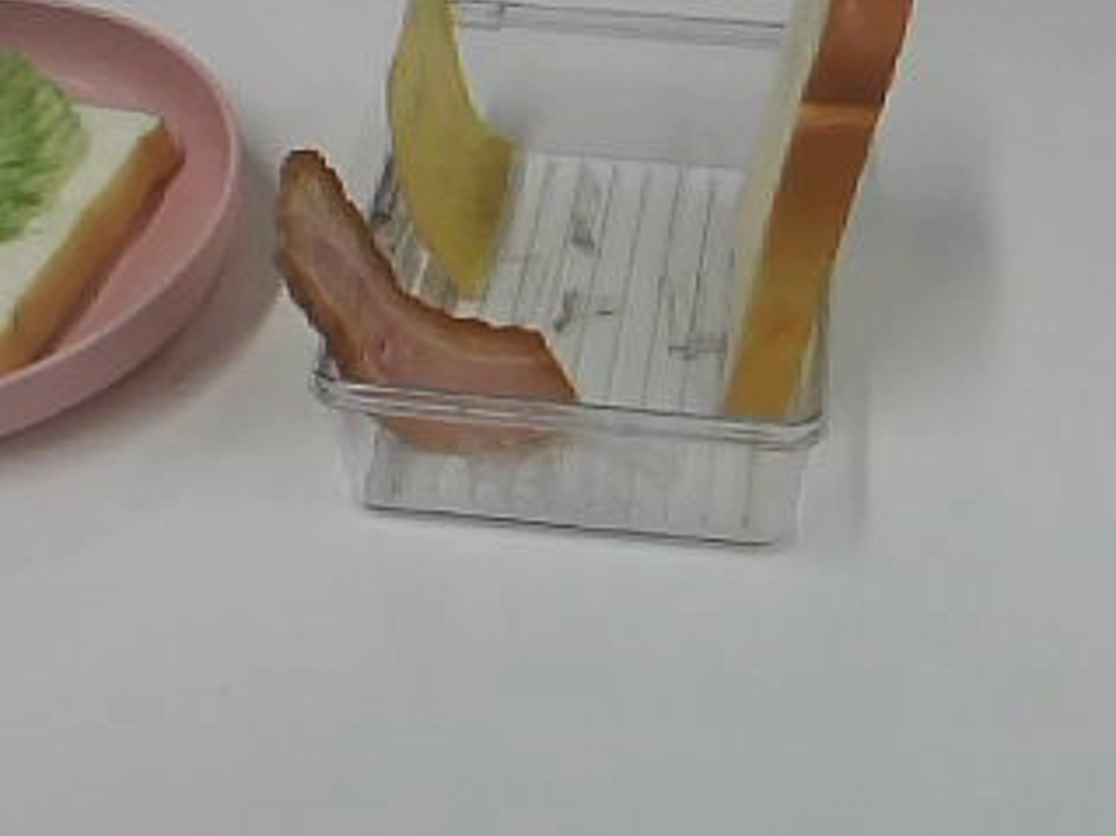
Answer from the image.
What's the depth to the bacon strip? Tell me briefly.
Approximately 44.8 cm.
